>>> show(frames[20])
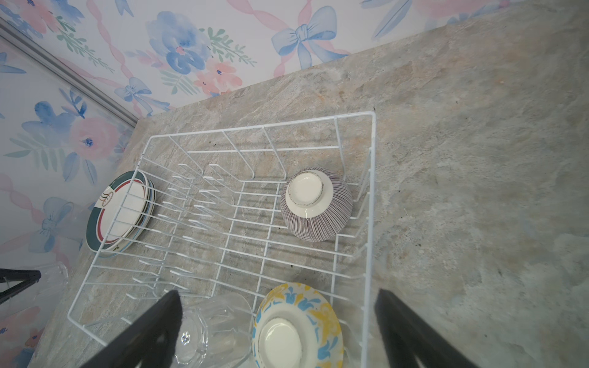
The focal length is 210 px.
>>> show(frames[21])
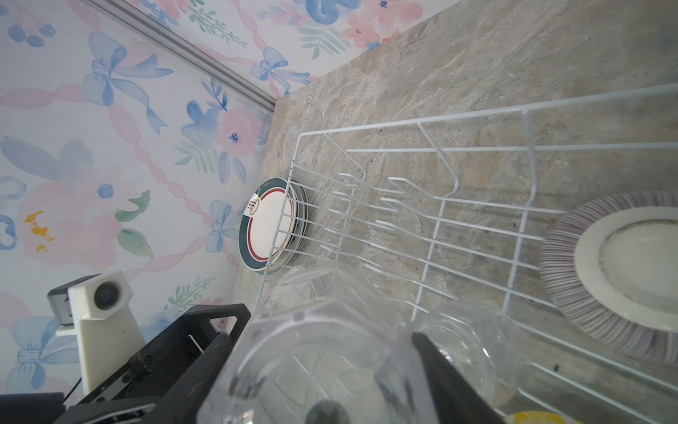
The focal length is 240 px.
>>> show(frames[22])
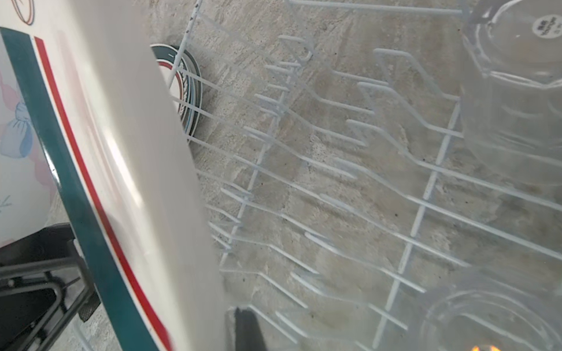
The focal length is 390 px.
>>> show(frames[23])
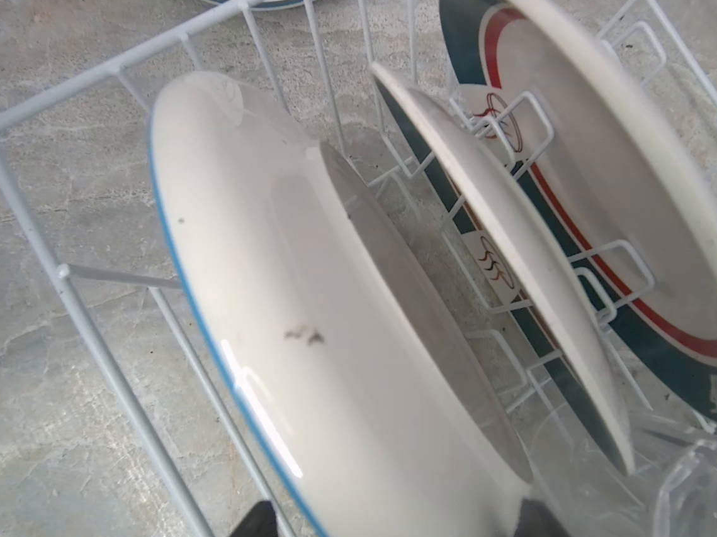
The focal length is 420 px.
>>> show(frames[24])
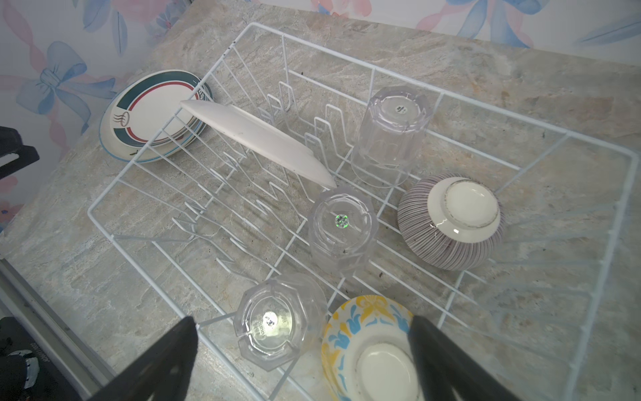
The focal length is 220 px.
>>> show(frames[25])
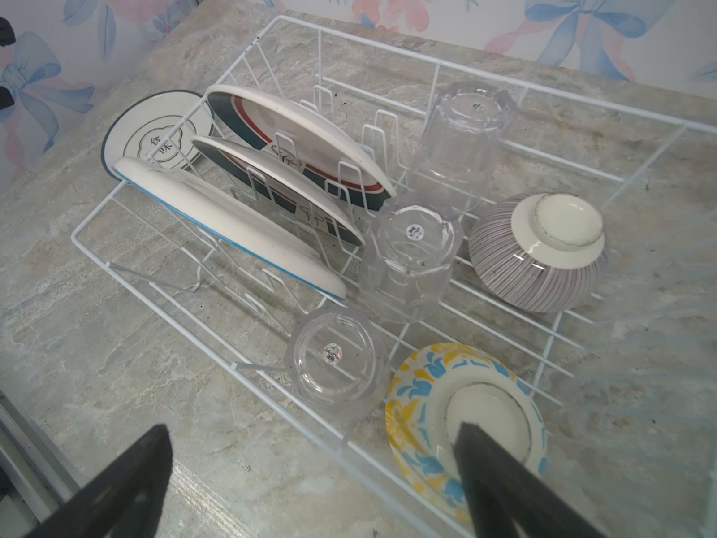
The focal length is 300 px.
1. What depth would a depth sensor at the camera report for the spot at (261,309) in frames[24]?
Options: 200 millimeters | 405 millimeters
200 millimeters
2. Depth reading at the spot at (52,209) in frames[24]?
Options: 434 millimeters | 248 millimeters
434 millimeters
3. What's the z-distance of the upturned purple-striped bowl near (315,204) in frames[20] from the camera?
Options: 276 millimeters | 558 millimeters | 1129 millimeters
276 millimeters
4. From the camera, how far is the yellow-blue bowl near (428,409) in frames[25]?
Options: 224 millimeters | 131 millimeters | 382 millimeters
224 millimeters
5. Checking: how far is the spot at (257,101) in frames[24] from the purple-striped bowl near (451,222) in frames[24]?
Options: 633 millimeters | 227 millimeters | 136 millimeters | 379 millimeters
379 millimeters
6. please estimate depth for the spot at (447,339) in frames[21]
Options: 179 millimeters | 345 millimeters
179 millimeters
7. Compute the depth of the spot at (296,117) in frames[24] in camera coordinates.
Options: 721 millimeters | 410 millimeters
410 millimeters
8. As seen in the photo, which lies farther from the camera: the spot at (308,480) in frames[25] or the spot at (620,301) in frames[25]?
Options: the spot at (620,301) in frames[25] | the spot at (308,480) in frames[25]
the spot at (620,301) in frames[25]
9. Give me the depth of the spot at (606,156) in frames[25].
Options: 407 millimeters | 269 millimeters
407 millimeters
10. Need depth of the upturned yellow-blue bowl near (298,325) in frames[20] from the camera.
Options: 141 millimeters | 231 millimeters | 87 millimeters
231 millimeters
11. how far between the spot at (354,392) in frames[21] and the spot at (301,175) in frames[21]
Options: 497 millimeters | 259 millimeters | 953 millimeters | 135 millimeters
497 millimeters
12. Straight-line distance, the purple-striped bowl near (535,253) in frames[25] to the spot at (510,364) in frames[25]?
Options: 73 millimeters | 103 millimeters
103 millimeters
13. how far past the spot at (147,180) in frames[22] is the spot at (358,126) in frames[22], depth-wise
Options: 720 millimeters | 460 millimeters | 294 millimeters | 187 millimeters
294 millimeters
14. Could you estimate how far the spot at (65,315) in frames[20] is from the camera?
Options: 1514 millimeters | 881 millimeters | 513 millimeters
513 millimeters
